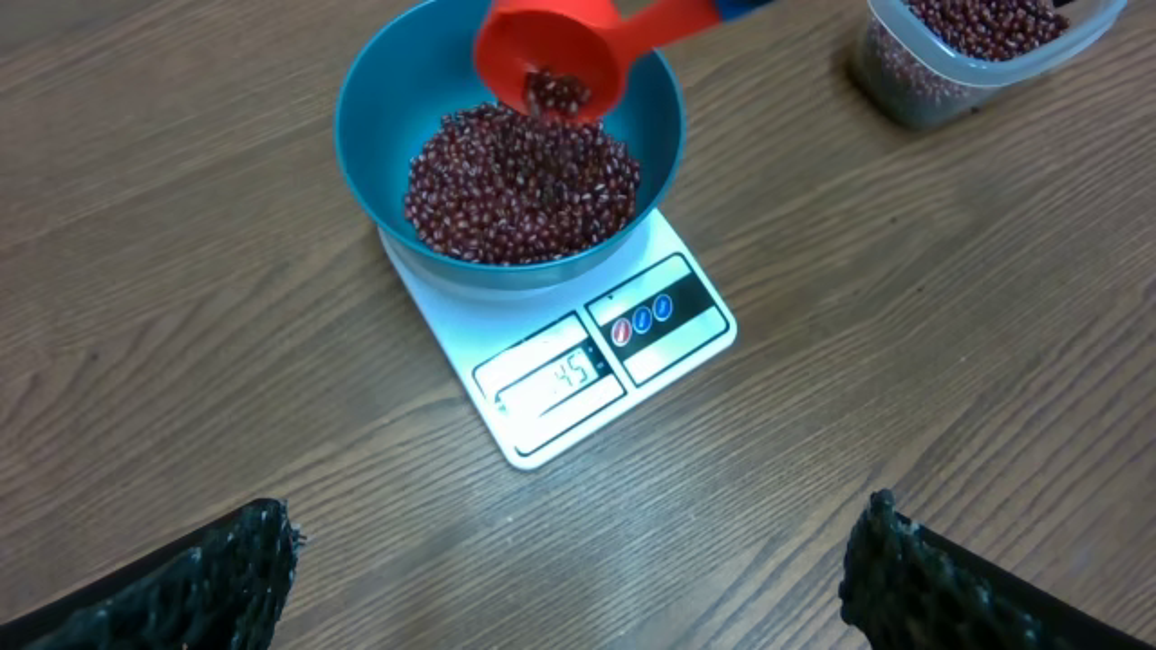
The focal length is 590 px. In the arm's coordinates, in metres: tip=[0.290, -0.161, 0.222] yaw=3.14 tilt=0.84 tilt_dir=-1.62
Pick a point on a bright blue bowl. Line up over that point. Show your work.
Bright blue bowl: at (362, 125)
Where the gripper would land: (557, 555)
Offset right in the picture ≈ -0.102 m
Offset up in the picture ≈ 0.198 m
Picture right, in the arm's axes = (cos(yaw), sin(yaw)) = (cos(3.14), sin(3.14)) = (-1.000, 0.002)
Picture up, in the arm's axes = (-sin(yaw), cos(yaw)) = (-0.002, -1.000)
Move = offset right × picture right + offset up × picture up = -0.102 × (-1.000, 0.002) + 0.198 × (-0.002, -1.000) = (0.102, -0.198) m
Goal = tip + move = (0.290, -0.161) + (0.102, -0.198) = (0.392, -0.359) m
Length of the move = √(0.102² + (-0.198)²) = 0.223 m
Lined up before moving (within 0.02 m)? 0.223 ≥ 0.02, so no
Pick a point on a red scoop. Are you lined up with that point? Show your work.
Red scoop: at (550, 65)
Where the gripper would land: (557, 555)
Offset right in the picture ≈ -0.008 m
Offset up in the picture ≈ 0.197 m
Picture right, in the arm's axes = (cos(yaw), sin(yaw)) = (cos(3.14), sin(3.14)) = (-1.000, 0.002)
Picture up, in the arm's axes = (-sin(yaw), cos(yaw)) = (-0.002, -1.000)
Move = offset right × picture right + offset up × picture up = -0.008 × (-1.000, 0.002) + 0.197 × (-0.002, -1.000) = (0.008, -0.197) m
Goal = tip + move = (0.290, -0.161) + (0.008, -0.197) = (0.298, -0.358) m
Length of the move = √(0.008² + (-0.197)²) = 0.197 m
Lined up (within 0.02 m)? 0.197 ≥ 0.02, so no
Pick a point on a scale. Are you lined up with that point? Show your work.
Scale: at (596, 352)
Where the gripper would land: (557, 555)
Offset right in the picture ≈ 0.020 m
Offset up in the picture ≈ 0.106 m
Picture right, in the arm's axes = (cos(yaw), sin(yaw)) = (cos(3.14), sin(3.14)) = (-1.000, 0.002)
Picture up, in the arm's axes = (-sin(yaw), cos(yaw)) = (-0.002, -1.000)
Move = offset right × picture right + offset up × picture up = 0.020 × (-1.000, 0.002) + 0.106 × (-0.002, -1.000) = (-0.020, -0.106) m
Goal = tip + move = (0.290, -0.161) + (-0.020, -0.106) = (0.270, -0.267) m
Length of the move = √((-0.020)² + (-0.106)²) = 0.108 m
Lined up (within 0.02 m)? 0.108 ≥ 0.02, so no
